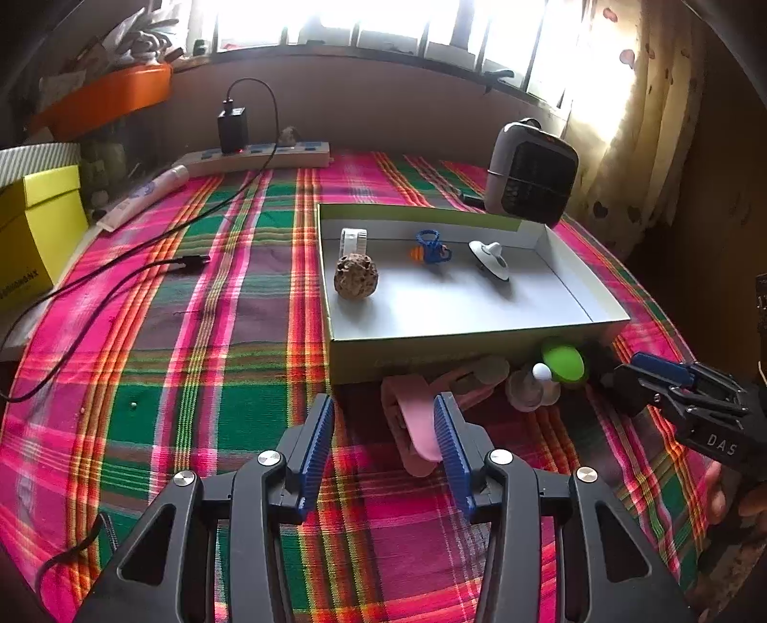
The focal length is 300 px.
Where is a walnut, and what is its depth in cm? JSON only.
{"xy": [355, 280], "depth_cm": 18.1}
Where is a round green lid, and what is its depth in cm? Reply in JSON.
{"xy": [565, 362], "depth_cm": 15.0}
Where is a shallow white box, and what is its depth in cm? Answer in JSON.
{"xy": [427, 317], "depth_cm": 19.8}
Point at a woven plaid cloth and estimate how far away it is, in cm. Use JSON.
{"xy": [192, 371], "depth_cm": 14.3}
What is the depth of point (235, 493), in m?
0.06
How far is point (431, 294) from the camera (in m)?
0.21
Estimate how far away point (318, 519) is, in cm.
10.6
